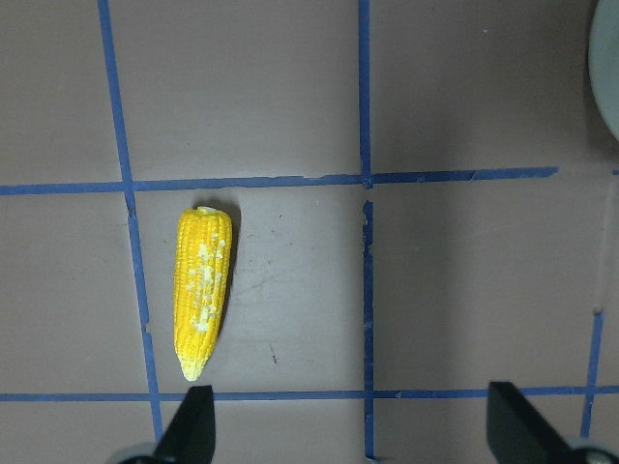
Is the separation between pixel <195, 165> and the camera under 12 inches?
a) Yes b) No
b
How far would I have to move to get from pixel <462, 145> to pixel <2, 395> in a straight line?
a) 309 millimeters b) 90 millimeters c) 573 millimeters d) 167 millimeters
c
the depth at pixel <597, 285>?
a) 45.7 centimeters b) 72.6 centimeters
a
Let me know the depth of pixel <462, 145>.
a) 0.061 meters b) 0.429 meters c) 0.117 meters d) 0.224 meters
b
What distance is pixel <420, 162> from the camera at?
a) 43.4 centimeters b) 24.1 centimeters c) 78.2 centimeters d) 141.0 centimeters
a
